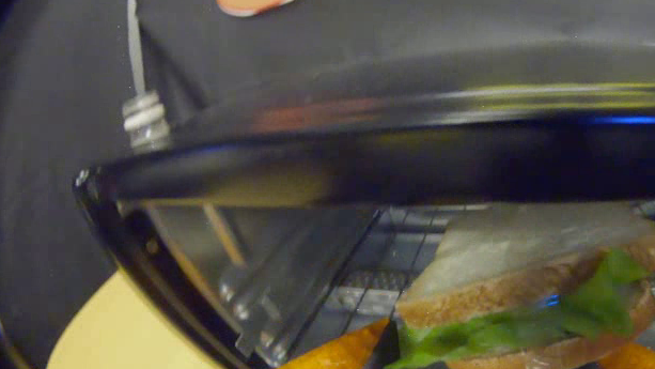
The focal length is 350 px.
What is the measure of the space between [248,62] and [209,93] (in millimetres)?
144

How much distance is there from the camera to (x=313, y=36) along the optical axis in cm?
55.1

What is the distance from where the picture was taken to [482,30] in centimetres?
41.0

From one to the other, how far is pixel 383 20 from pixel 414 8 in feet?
0.177

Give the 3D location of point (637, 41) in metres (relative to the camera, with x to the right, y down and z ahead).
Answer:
(0.394, -0.241, 0.288)

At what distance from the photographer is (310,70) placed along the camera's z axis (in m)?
0.580

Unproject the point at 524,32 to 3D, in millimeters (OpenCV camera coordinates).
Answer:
(250, -248, 379)

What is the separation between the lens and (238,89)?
2.239ft

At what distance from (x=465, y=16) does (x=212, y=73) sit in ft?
1.769

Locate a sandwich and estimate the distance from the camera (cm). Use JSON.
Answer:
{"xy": [533, 290], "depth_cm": 8.1}

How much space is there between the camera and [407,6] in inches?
17.77

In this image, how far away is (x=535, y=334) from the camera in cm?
8.0

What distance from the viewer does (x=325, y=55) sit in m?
0.554

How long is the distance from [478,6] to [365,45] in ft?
0.614

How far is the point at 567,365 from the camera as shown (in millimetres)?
73
